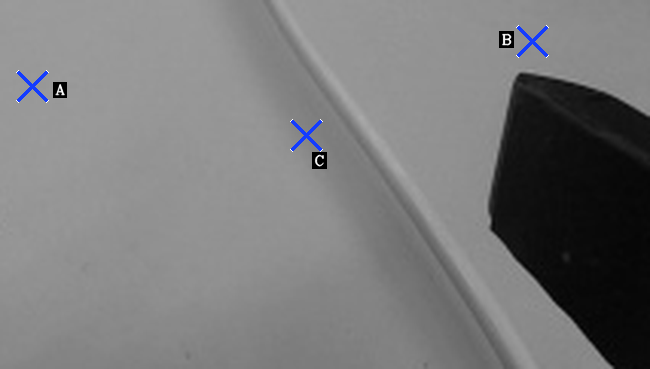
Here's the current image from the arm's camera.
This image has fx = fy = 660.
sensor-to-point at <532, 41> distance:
0.287 m.
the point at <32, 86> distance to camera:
0.225 m.
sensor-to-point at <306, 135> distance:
0.231 m.
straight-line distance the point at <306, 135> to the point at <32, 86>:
0.101 m.
